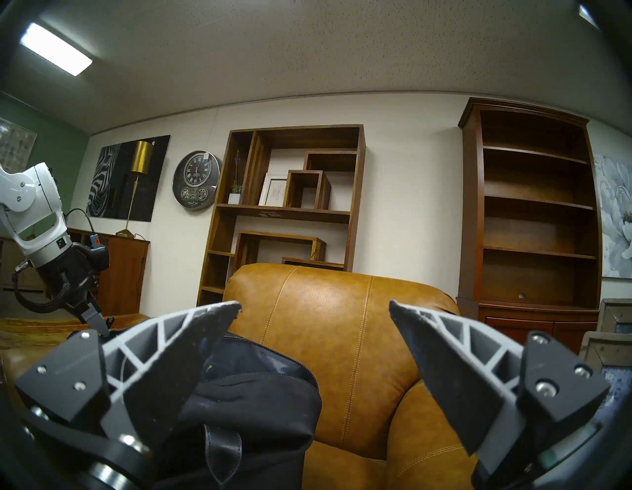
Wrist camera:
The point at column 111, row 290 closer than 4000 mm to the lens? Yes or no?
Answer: yes
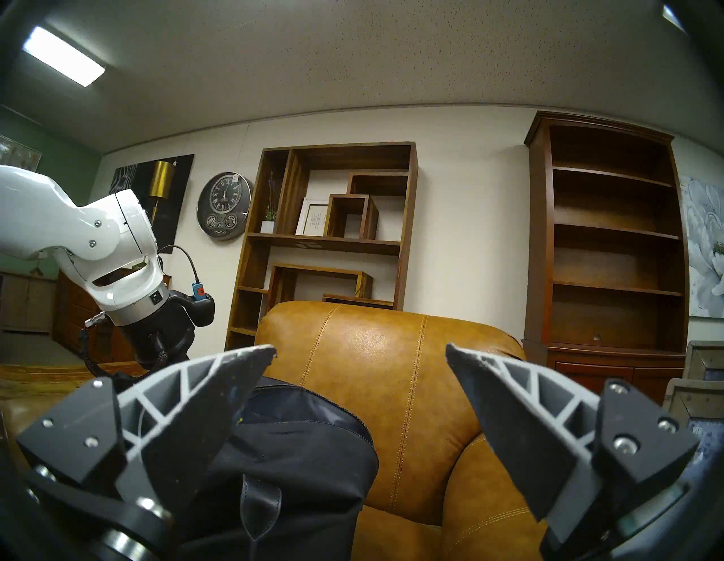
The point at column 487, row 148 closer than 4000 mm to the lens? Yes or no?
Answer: yes
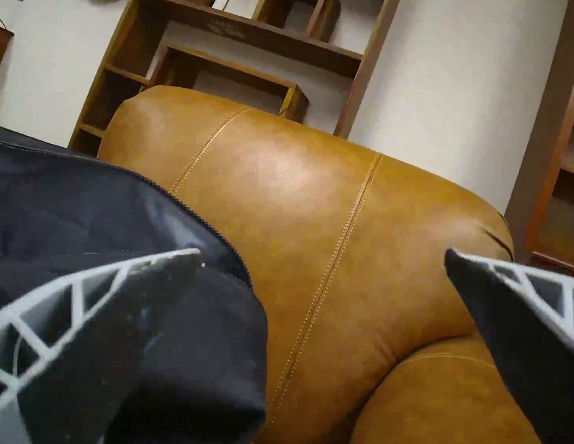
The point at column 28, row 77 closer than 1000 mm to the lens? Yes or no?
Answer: no
